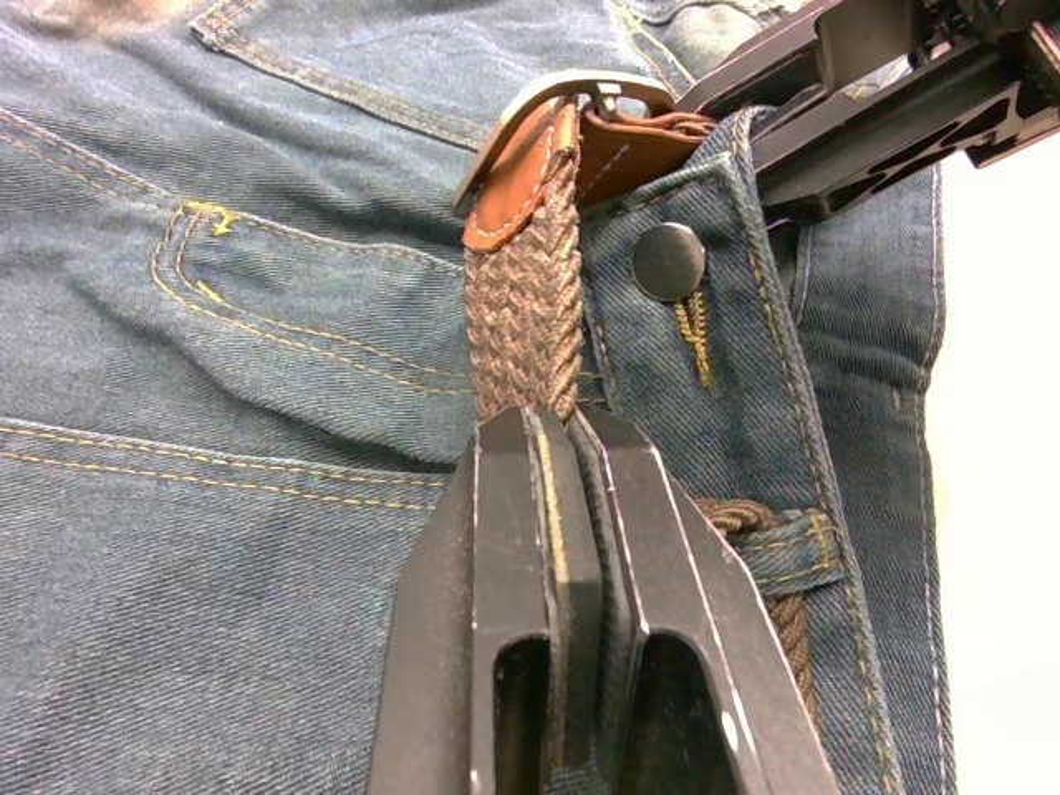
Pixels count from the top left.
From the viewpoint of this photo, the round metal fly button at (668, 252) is 5 inches away.
